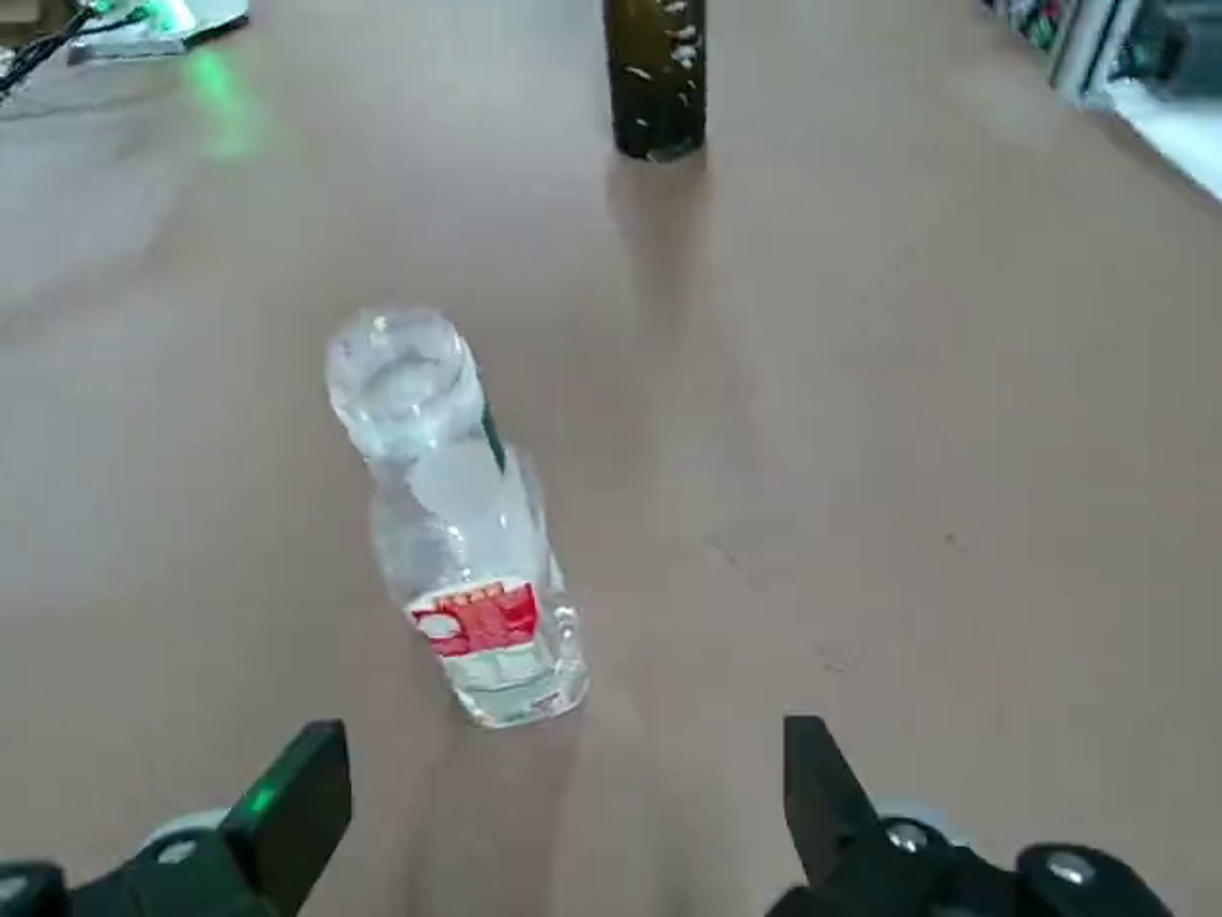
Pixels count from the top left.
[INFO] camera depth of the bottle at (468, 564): 0.24 m
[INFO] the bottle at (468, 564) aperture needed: 0.06 m
